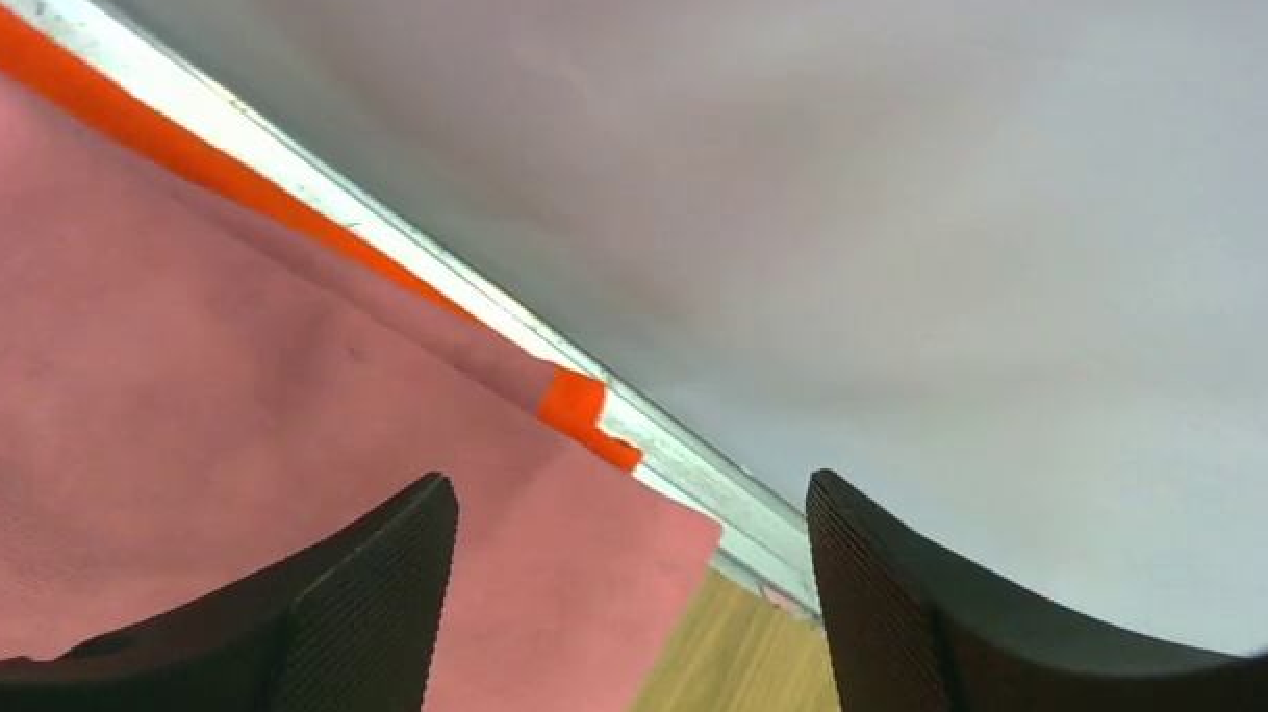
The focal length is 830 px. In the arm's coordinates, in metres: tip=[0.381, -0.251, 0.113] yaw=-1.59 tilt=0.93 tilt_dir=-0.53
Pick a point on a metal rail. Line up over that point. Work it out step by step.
Metal rail: at (696, 486)
Spot straight below the gripper: (453, 430)
Gap right in the image ≈ 0.089 m
Gap up in the image ≈ -0.029 m
Image right, in the arm's axes = (cos(yaw), sin(yaw)) = (cos(-1.59), sin(-1.59)) = (-0.019, -1.000)
Image up, in the arm's axes = (-sin(yaw), cos(yaw)) = (1.000, -0.019)
Move = gap right × image right + gap up × image up = 0.089 × (-0.019, -1.000) + (-0.029) × (1.000, -0.019) = (-0.031, -0.088) m
Target = tip + move = (0.381, -0.251) + (-0.031, -0.088) = (0.350, -0.339) m
Length of the move = √((-0.031)² + (-0.088)²) = 0.093 m
Lined up already (within 0.02 m)? 0.093 ≥ 0.02, so no
